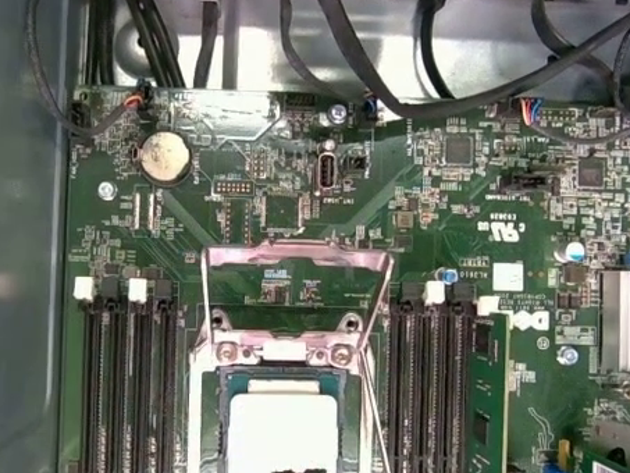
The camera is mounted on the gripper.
- Depth-wise, which is further back, the surface at (20, 404) or the cpu near (277, 444)?
- the cpu near (277, 444)
- Please estimate how far the surface at (160, 308) lies from the cpu near (277, 444).
- 72 mm
- i need the depth for the surface at (385, 182)
- 239 mm
- What's the depth to the surface at (295, 57)?
- 242 mm
- Would you say the surface at (160, 308) or the surface at (423, 52) is farther from the camera?
- the surface at (423, 52)
- Please give distance of the surface at (20, 404) from the surface at (323, 390).
- 114 mm
- How far off is the surface at (194, 96) from the surface at (385, 182)?
- 89 mm
